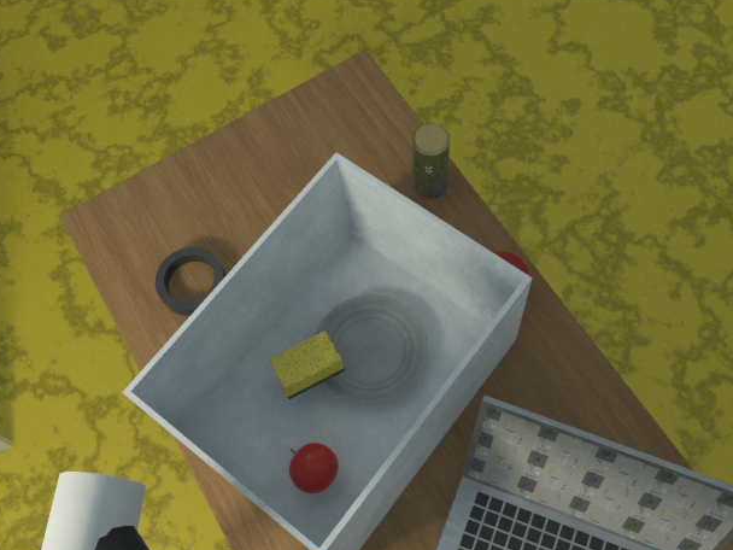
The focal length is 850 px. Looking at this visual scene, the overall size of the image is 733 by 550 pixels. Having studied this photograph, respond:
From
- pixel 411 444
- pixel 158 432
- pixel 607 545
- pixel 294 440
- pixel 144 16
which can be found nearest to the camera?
pixel 411 444

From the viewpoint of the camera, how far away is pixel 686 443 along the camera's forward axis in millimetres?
1878

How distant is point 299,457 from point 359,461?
0.096 metres

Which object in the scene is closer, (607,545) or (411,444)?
(411,444)

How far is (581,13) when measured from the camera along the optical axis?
236.5 cm

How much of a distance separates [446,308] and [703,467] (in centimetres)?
94.4

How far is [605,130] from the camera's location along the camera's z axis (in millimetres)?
2210

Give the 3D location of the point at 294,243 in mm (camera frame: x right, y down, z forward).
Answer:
(-96, -43, 1141)

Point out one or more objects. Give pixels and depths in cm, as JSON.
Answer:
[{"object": "plate", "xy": [375, 347], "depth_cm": 121.7}, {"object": "sponge", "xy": [306, 364], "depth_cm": 115.6}, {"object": "can", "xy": [430, 161], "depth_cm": 120.9}]

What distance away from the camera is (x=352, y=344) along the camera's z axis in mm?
1222

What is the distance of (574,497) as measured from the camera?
1059 millimetres

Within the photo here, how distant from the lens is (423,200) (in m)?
1.315

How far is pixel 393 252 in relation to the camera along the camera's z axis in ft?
4.071

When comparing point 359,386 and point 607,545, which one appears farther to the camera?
point 359,386

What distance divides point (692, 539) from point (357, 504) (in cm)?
41.8

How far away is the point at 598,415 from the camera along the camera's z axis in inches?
45.80

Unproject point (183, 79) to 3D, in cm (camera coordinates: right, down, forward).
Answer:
(-51.0, -54.6, 237.4)

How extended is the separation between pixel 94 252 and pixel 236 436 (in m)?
0.379
